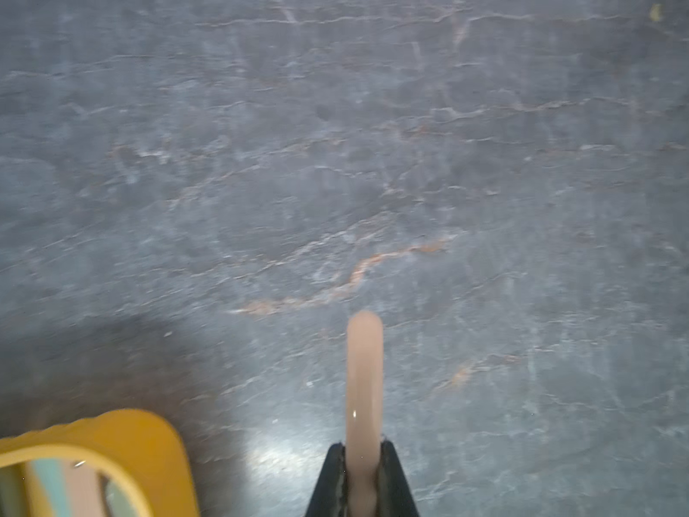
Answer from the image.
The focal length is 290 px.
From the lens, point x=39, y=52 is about 8.4 in away.
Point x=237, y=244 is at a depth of 8.7 in.
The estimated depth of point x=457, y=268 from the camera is 9.0 in.
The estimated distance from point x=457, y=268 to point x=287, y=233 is 5.4 in.
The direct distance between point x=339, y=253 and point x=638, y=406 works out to 11.3 in.
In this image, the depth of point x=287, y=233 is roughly 8.8 in.
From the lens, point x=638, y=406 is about 9.3 in away.
